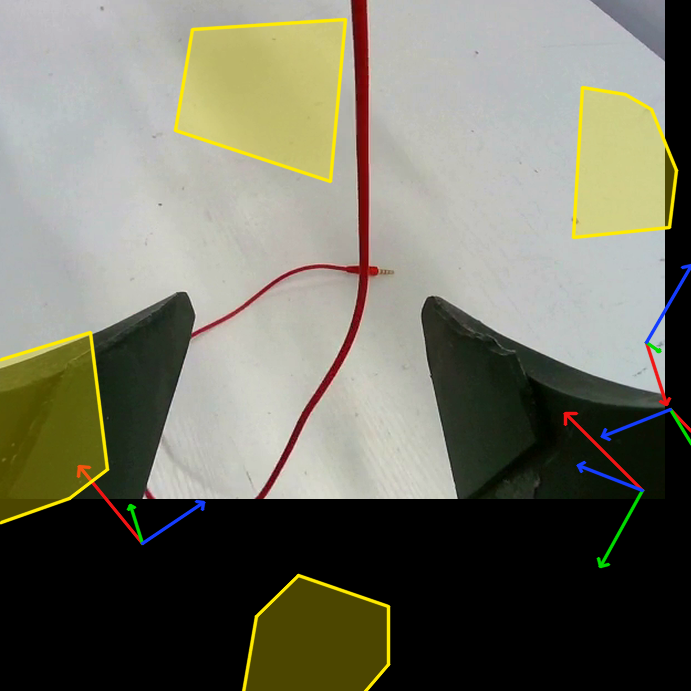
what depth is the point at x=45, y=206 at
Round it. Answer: 36 centimeters
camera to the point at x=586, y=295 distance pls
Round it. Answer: 34 centimeters
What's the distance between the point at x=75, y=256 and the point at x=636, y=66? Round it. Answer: 56 centimeters
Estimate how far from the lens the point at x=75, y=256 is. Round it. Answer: 34 centimeters
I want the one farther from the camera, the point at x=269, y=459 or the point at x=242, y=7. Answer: the point at x=242, y=7
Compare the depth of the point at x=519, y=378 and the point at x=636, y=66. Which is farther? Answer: the point at x=636, y=66
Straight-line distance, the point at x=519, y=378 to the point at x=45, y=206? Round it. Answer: 40 centimeters
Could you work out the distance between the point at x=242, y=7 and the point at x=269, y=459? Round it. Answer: 46 centimeters
